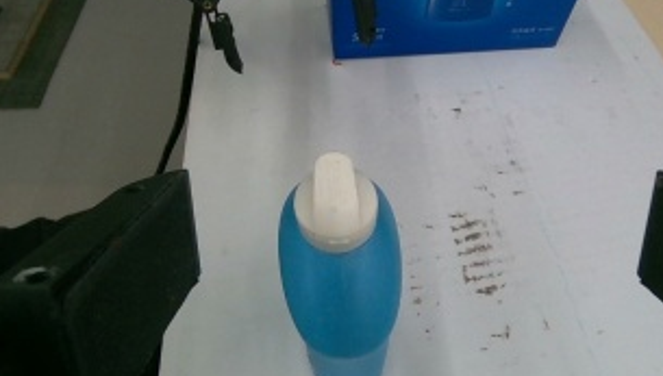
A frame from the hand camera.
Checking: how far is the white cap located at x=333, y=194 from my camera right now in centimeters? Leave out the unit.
17.6
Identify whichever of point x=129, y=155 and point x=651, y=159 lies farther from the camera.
point x=129, y=155
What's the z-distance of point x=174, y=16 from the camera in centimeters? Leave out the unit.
156.6
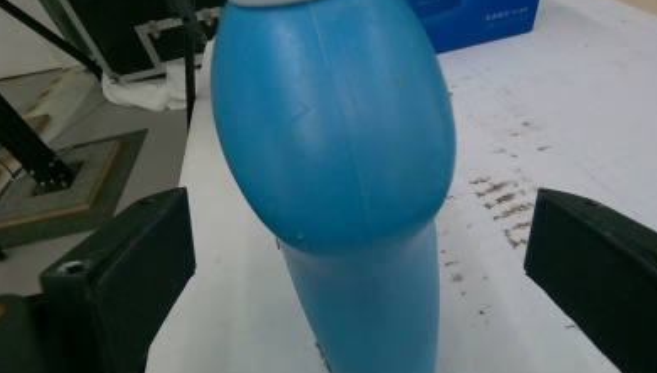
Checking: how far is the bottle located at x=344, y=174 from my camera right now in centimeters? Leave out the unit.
6.5
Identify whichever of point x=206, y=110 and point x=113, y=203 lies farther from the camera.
point x=113, y=203
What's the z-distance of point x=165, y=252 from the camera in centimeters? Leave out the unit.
7.9
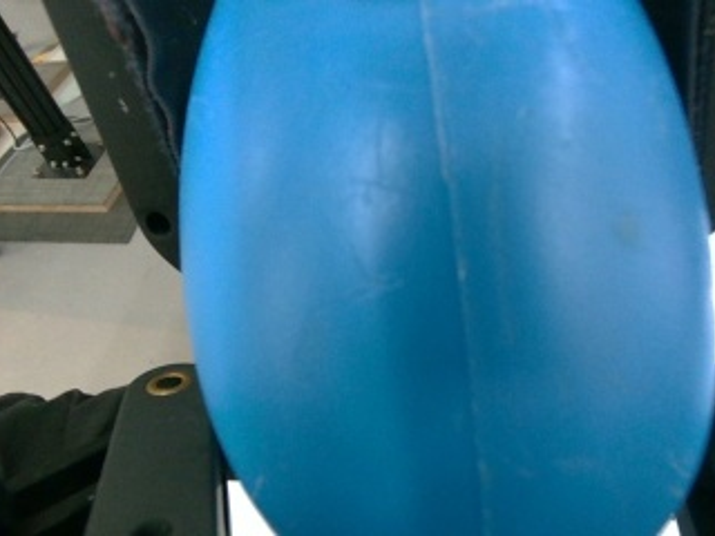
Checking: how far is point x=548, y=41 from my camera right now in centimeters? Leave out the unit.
5.5
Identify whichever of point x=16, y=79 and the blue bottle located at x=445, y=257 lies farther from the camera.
point x=16, y=79
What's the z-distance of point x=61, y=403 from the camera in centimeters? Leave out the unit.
42.7
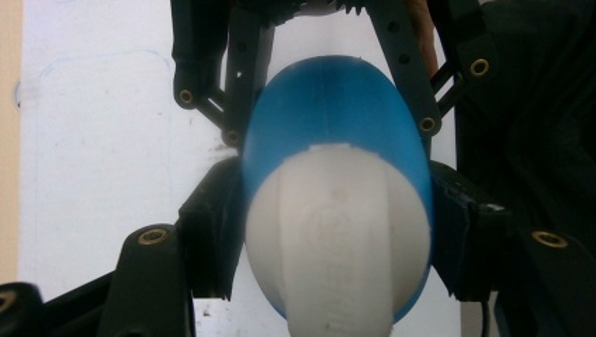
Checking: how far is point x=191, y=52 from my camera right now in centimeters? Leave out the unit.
10.3
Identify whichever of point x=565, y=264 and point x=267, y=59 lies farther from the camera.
point x=267, y=59
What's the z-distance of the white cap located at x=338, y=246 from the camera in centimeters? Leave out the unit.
4.4
